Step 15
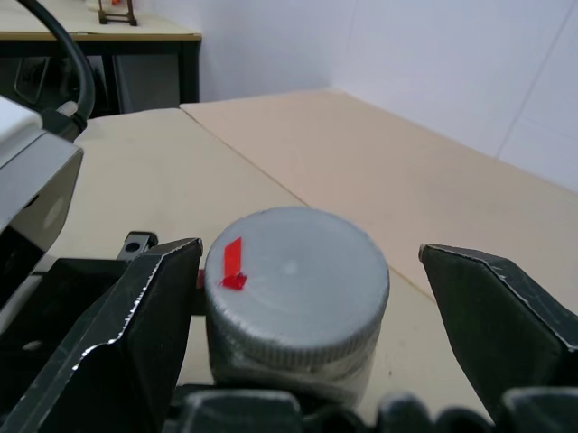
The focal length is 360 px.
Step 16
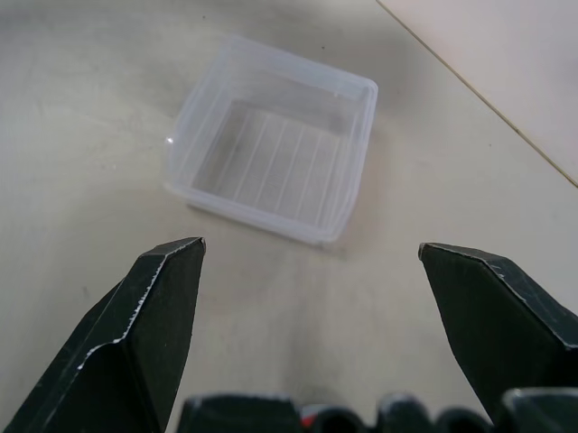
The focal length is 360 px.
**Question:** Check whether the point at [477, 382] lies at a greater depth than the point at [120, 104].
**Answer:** no

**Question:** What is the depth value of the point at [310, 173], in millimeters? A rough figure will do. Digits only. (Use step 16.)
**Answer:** 236

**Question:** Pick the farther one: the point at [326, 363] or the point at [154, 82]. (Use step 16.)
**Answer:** point at [154, 82]

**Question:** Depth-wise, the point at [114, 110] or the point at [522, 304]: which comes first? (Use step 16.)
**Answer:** point at [522, 304]

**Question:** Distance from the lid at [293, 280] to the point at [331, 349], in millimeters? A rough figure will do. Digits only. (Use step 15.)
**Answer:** 17

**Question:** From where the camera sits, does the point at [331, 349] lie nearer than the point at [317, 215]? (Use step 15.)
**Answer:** yes

